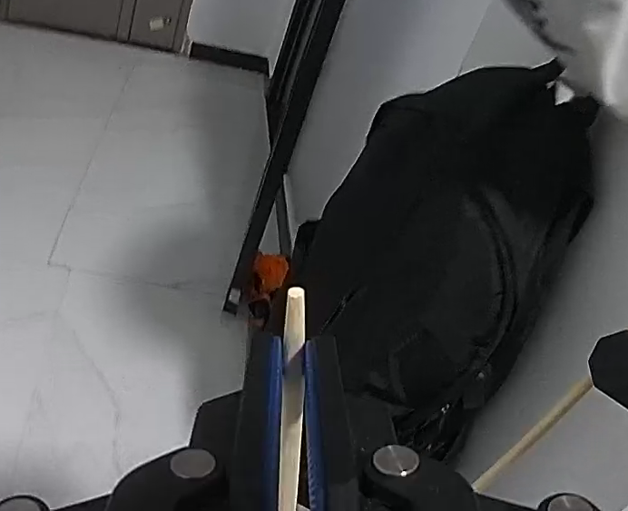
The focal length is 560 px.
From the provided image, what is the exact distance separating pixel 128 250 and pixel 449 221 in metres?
0.995

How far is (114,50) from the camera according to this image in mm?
2115

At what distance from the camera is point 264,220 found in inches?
41.96

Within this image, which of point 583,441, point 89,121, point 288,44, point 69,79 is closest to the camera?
point 583,441

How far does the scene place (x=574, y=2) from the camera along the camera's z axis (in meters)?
0.238

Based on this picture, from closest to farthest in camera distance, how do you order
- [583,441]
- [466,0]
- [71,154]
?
[583,441] < [466,0] < [71,154]

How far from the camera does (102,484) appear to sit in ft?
2.583

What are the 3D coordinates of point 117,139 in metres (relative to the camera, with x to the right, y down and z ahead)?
(-0.588, -0.344, 1.583)

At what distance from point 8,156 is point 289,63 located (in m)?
1.108

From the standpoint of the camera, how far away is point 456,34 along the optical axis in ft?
2.295

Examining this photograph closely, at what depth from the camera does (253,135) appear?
187.9cm

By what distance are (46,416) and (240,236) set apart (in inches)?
27.70

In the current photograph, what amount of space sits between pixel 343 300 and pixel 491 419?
181mm

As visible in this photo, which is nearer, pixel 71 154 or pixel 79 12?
pixel 71 154

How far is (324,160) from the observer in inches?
48.09

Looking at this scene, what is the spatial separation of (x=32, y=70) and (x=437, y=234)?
187.3 centimetres

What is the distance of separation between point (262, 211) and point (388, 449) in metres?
0.983

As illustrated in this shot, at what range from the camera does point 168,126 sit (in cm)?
174.1

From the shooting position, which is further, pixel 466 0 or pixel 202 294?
pixel 202 294

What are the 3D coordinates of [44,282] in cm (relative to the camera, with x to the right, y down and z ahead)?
(-55.6, 6.3, 106.5)

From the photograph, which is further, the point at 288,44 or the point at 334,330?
the point at 288,44

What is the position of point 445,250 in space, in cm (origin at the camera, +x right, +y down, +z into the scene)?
(9.1, -0.3, 38.2)

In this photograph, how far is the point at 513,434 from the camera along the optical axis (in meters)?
0.460
